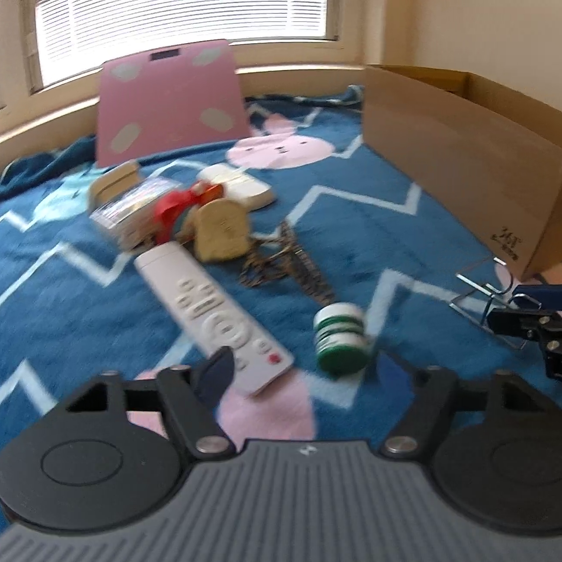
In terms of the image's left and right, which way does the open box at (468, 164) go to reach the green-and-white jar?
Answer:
left
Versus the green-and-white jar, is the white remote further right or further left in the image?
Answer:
left
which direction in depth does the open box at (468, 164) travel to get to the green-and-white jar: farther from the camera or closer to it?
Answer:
closer
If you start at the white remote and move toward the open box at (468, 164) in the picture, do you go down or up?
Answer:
up
